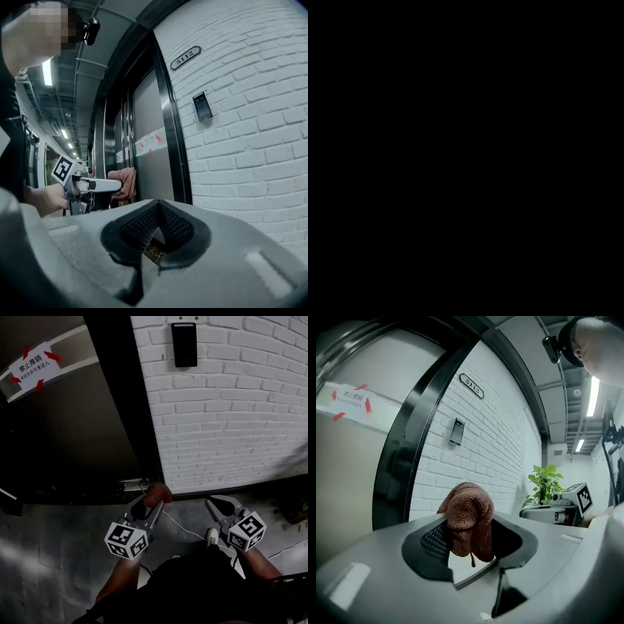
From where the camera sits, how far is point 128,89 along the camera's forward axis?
141.8 centimetres

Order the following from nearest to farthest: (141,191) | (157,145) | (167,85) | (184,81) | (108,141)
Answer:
(184,81) < (167,85) < (157,145) < (141,191) < (108,141)

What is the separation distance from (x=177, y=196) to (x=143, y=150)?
2.526ft

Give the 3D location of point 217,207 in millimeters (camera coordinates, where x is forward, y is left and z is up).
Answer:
(339, -299, -259)

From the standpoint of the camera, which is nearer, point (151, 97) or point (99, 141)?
point (151, 97)

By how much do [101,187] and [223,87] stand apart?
612 mm

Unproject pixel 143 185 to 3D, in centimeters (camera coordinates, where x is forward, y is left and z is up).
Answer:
(115.8, 14.0, -41.5)

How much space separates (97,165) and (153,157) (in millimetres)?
1751

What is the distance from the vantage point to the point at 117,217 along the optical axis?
7.2cm

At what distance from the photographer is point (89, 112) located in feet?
8.460

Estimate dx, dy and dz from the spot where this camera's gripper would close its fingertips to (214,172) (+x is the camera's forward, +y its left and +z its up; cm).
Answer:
(26.0, -27.6, -3.7)

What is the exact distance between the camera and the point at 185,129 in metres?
0.481

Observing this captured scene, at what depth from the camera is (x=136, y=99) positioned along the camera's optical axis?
1.339m

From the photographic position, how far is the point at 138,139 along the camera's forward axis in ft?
4.116

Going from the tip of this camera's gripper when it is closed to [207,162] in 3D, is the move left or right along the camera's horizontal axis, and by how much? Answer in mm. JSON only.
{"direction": "right", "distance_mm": 256}

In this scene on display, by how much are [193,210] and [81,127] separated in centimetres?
466.8

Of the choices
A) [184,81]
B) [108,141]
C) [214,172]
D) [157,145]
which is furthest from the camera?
[108,141]

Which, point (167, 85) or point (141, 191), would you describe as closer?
point (167, 85)

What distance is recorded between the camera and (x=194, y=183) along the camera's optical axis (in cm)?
44.1

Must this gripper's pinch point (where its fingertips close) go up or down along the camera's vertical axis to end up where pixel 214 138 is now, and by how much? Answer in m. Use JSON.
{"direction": "up", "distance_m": 0.126}

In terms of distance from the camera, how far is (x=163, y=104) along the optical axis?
0.558 metres

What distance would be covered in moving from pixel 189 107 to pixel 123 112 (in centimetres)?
140.6

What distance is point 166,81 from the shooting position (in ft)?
1.781

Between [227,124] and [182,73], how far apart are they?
0.467 m

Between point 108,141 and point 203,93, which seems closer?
point 203,93

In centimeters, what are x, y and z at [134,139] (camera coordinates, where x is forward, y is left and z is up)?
(133.6, 29.3, 22.0)

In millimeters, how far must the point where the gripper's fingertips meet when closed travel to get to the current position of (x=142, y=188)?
1150
